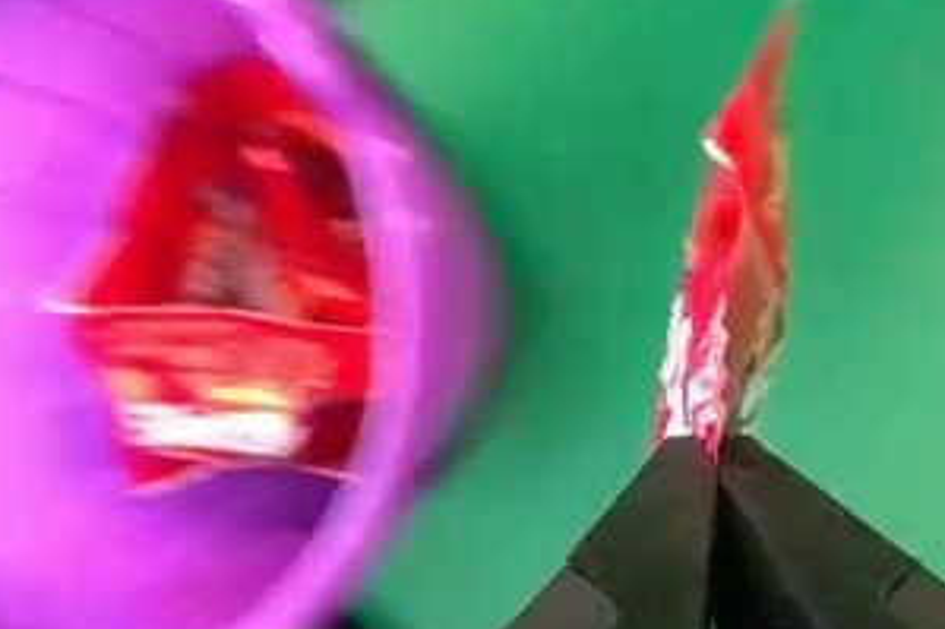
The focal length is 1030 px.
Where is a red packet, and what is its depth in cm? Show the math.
Position in the image: (225, 203)
Opposite edges: (193, 83), (232, 463)
Size in pixels = sqrt((232 - 193)**2 + (463 - 83)**2) = 382 px
Physical size ~ 10.3 cm
Distance = focal length * physical size / size in pixels = 1030 * 10.3 / 382 = 27.8 cm
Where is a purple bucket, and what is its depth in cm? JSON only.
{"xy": [7, 61], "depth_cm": 24.1}
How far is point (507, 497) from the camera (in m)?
0.333
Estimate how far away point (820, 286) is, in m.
0.307
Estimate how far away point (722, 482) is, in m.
0.093
